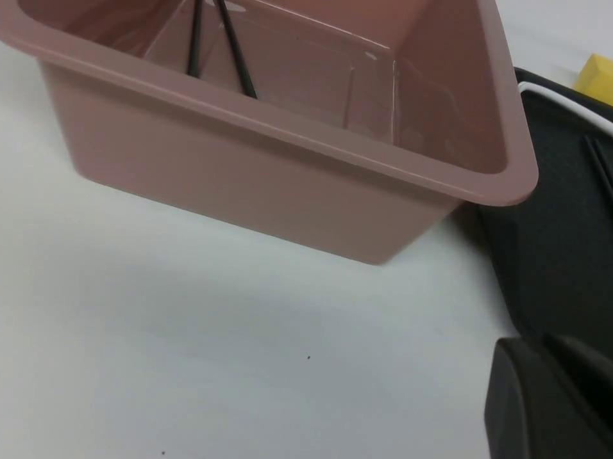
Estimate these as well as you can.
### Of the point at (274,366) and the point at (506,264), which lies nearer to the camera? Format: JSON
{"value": "point at (274,366)"}

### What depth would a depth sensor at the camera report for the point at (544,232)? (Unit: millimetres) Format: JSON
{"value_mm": 357}

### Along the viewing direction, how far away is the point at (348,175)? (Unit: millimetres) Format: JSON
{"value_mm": 234}

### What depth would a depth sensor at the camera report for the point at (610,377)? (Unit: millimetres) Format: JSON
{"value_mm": 99}

